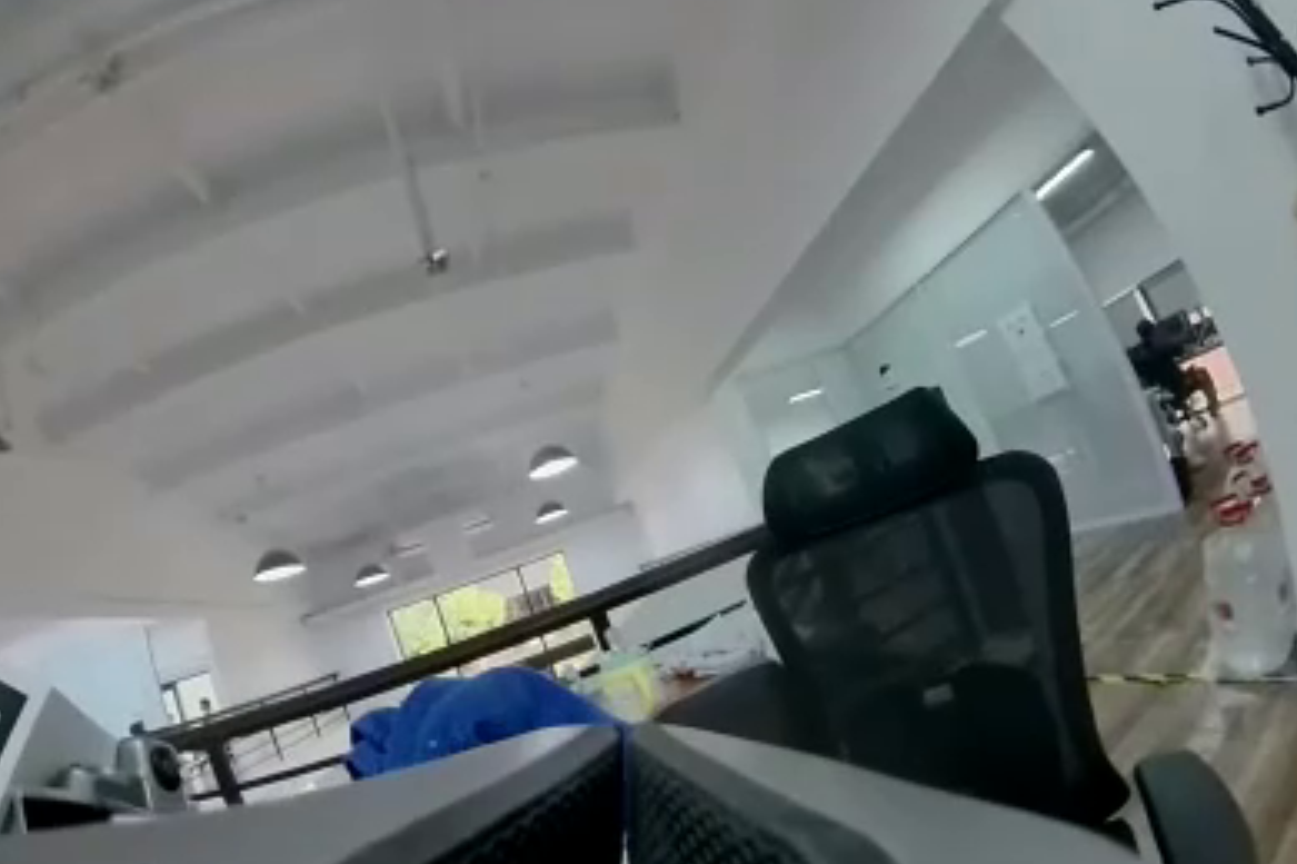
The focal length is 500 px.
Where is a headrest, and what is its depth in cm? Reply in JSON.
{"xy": [898, 455], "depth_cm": 73.7}
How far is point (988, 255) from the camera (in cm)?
304.8
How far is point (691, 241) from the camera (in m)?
3.292
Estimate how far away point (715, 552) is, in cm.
168.8
